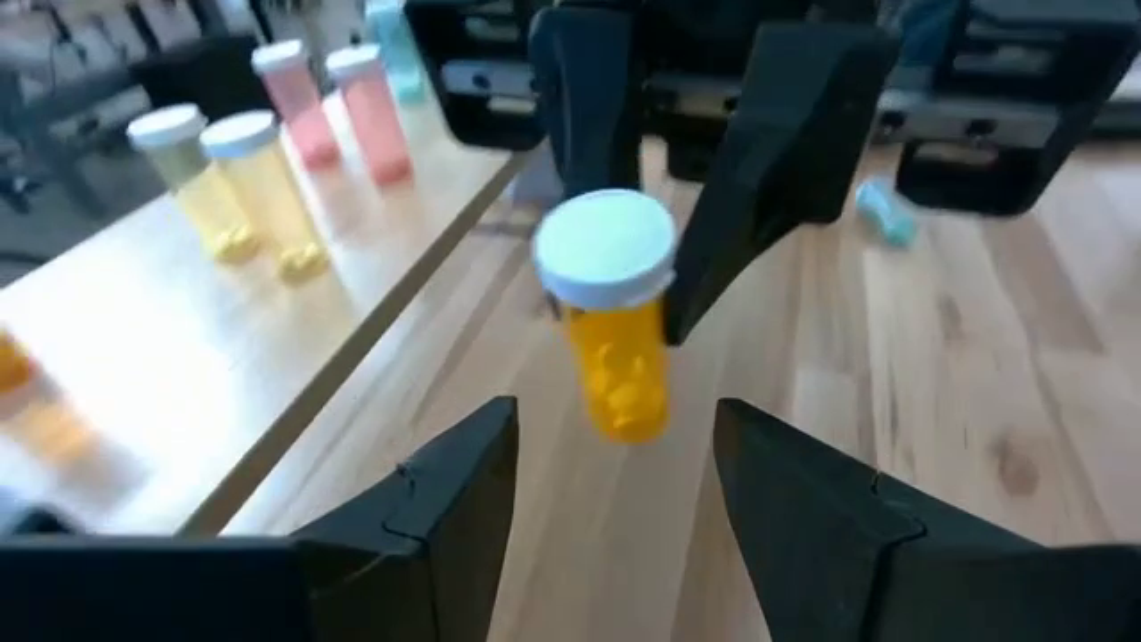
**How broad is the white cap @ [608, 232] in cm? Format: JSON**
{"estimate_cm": 2.7}

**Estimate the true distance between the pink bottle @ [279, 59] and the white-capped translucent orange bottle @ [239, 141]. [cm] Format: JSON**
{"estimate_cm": 12.6}

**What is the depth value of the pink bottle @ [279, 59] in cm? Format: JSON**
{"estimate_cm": 29.9}

